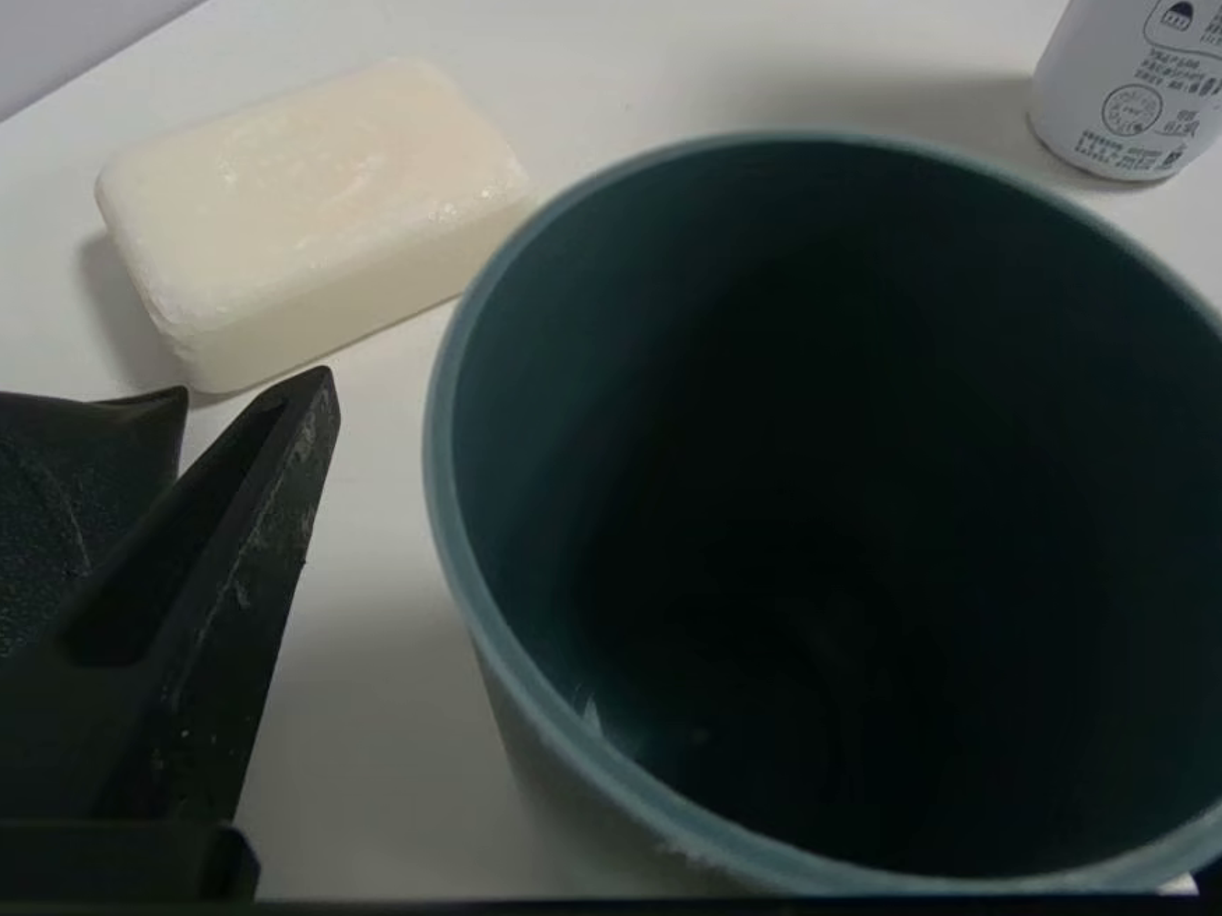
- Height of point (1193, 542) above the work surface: 9.5 centimetres
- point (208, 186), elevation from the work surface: 2.7 centimetres
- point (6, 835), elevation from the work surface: 10.2 centimetres
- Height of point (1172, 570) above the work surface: 9.2 centimetres
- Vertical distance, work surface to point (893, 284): 9.5 centimetres
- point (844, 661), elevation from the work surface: 2.6 centimetres
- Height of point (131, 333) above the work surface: 0.0 centimetres
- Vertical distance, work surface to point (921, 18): 0.0 centimetres
